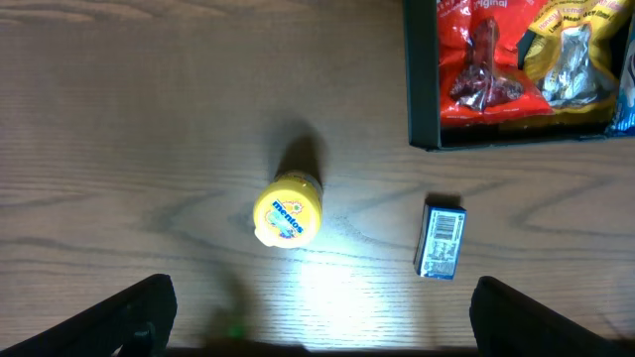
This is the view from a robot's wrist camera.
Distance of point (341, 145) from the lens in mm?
340
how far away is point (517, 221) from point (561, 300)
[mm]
111
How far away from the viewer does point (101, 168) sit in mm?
349
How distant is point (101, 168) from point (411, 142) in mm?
333
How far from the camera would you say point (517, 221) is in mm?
350
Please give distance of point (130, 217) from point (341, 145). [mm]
248
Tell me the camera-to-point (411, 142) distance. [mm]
330
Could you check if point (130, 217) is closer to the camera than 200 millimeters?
No.
